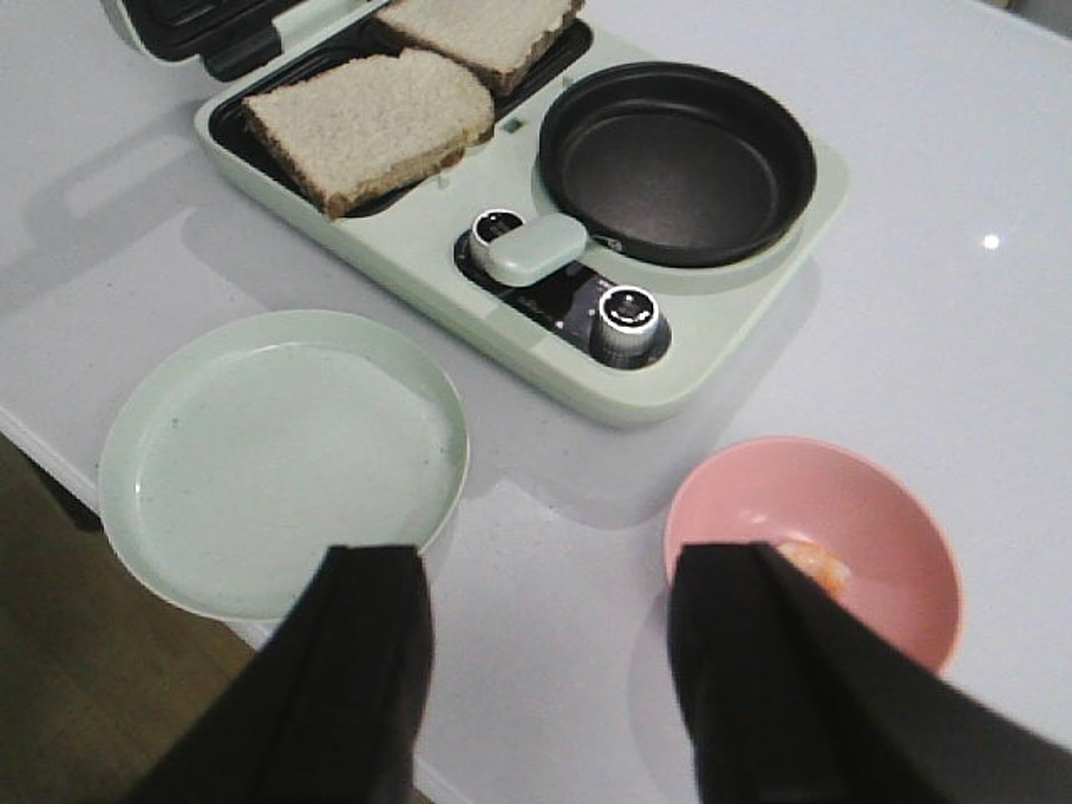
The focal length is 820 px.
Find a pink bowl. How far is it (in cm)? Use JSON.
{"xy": [776, 489], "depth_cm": 41.9}
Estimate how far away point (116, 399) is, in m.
0.467
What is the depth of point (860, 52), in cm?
69.5
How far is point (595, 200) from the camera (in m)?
0.494
